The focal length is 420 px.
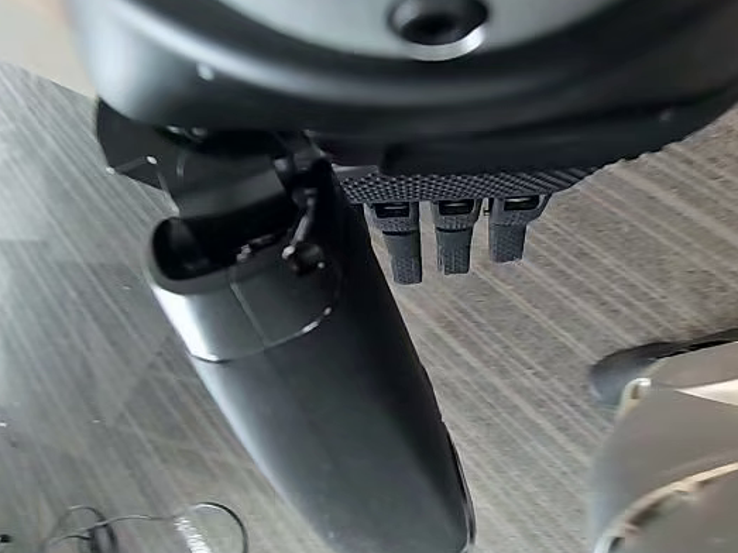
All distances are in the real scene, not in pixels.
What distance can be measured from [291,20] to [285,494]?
7.3cm

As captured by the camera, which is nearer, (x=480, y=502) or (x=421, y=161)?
(x=421, y=161)

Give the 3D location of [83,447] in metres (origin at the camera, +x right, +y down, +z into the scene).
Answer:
(-0.649, 0.394, 0.995)

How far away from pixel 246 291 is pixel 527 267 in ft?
1.800

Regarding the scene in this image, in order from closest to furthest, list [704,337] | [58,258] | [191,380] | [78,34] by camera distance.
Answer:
[78,34] < [704,337] < [191,380] < [58,258]

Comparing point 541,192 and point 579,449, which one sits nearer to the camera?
point 541,192

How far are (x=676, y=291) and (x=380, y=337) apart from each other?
0.543 metres

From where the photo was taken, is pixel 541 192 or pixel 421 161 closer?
pixel 421 161

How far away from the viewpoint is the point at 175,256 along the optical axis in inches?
2.51

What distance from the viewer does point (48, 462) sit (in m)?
1.068

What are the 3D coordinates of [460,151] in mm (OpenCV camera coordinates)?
(13, -17, 59)

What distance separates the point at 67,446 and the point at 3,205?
738 millimetres

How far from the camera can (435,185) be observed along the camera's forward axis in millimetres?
85

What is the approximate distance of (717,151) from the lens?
18.70 inches

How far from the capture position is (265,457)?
72 millimetres

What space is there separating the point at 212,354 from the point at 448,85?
0.158 feet

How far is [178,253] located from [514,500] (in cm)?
59.9

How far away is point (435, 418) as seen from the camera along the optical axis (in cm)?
7.7

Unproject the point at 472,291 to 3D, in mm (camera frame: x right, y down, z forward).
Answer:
(145, 21, 590)

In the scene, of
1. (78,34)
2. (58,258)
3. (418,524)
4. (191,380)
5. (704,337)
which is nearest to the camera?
(78,34)

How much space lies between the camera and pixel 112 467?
93.6 centimetres

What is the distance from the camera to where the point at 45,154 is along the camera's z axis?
3.925 ft

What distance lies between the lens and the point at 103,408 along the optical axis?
96.8 cm
